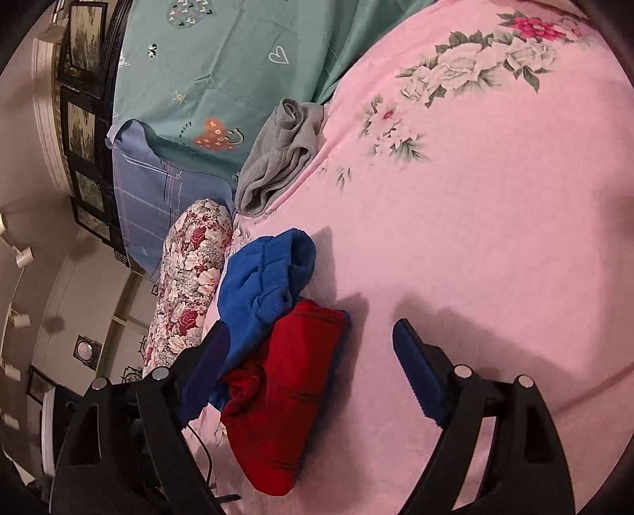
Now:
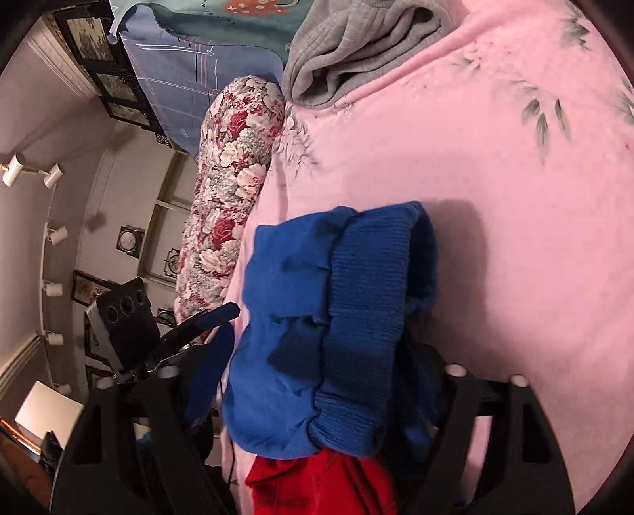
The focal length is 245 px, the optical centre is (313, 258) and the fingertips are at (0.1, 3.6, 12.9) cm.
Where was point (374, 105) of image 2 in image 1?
[285, 207]
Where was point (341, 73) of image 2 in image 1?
[268, 191]
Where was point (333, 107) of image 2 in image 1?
[264, 214]
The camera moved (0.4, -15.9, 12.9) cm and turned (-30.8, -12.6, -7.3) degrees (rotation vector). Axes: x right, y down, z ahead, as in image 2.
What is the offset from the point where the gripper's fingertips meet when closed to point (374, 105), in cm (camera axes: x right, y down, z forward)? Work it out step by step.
Match in image 1: (285, 207)
Lens distortion: too large to triangulate
Depth ≈ 20.2 cm
Right of the camera ≈ 6.0 cm
Down from the camera ≈ -15.1 cm
From the fingertips = (right, down, depth) − fingertips = (6.0, -15.1, 20.2) − (0.1, 3.6, 12.9) = (5.9, -18.7, 7.3) cm
Would closing now pinch that exact spot? no
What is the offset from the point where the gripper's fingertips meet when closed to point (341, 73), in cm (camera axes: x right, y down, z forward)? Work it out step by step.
Match in image 1: (268, 191)
Lens distortion: too large to triangulate
Depth ≈ 20.6 cm
Right of the camera ≈ 3.0 cm
Down from the camera ≈ -20.0 cm
From the fingertips = (right, down, depth) − fingertips = (3.0, -20.0, 20.6) − (0.1, 3.6, 12.9) = (2.9, -23.6, 7.7) cm
Would closing now pinch that exact spot? no
